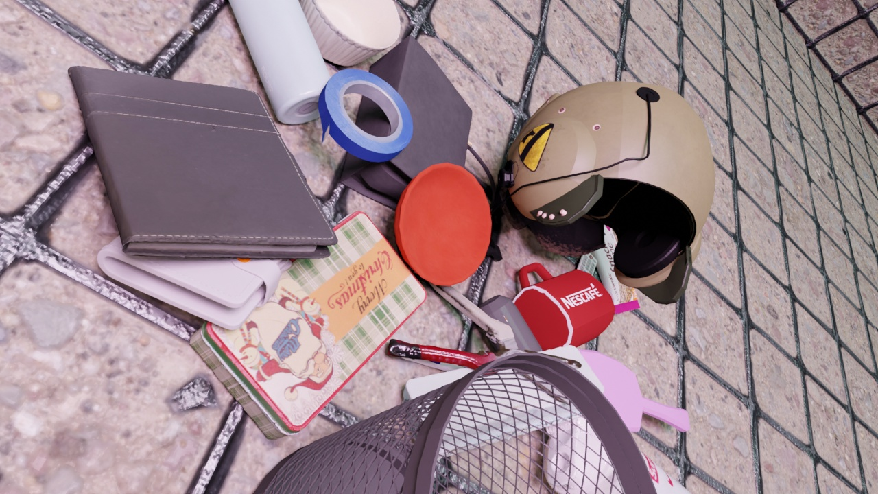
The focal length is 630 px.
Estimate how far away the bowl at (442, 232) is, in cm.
63.7
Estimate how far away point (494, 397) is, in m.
0.586
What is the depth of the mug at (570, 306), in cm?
75.0
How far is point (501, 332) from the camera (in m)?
0.627
